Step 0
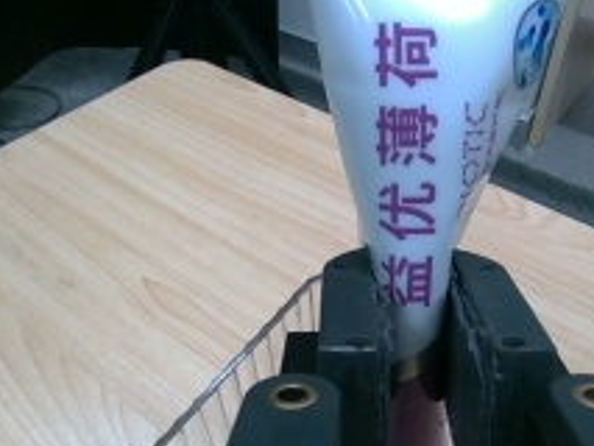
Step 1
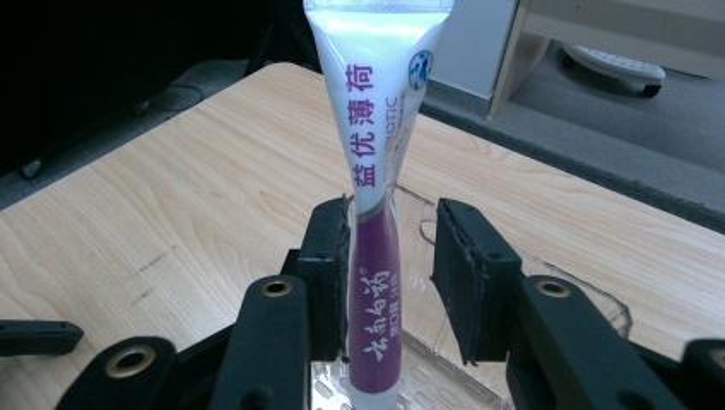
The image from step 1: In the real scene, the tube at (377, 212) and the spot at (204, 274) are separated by 8.0 in, point to point.
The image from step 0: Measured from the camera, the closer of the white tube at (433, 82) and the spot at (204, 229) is the white tube at (433, 82).
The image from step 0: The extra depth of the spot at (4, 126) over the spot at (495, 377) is 57.7 in.
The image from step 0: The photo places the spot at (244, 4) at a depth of 60.2 in.
